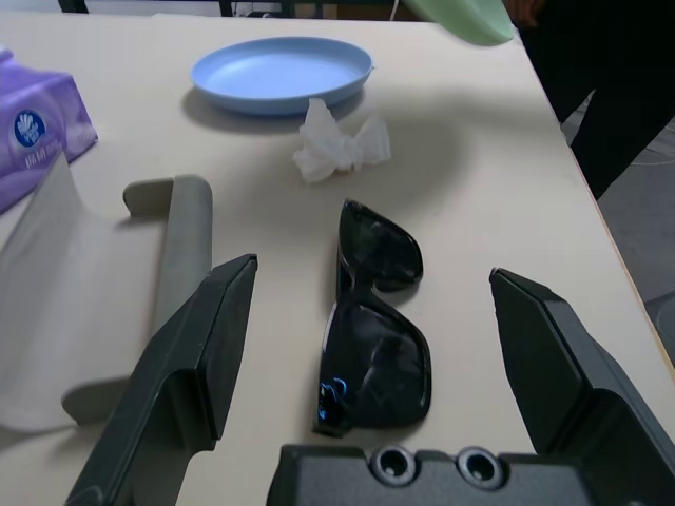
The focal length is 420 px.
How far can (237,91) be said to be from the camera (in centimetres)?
44.0

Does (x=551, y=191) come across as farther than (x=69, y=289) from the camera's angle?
Yes

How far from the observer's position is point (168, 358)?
8.1 centimetres

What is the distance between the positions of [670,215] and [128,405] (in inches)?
70.80

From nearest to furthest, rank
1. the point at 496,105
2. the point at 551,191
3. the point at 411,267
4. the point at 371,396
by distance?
the point at 371,396
the point at 411,267
the point at 551,191
the point at 496,105

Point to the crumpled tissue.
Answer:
(340, 139)

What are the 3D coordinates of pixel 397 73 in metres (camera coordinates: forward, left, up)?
(0.493, -0.072, 0.218)

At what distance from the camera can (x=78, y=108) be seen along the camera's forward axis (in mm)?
347

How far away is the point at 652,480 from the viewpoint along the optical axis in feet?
0.221

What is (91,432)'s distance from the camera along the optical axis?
18.3cm

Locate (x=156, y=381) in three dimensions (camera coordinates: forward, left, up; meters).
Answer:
(0.076, 0.033, -0.023)

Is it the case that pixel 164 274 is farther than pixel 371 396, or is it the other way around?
pixel 164 274

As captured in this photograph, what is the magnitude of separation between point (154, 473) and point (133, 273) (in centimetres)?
20.6

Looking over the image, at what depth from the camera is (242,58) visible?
0.499 meters

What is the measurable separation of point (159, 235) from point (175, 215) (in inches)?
1.30

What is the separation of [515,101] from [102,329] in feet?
1.406

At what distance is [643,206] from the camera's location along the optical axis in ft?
4.772

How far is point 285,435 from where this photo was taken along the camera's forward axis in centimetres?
18.2
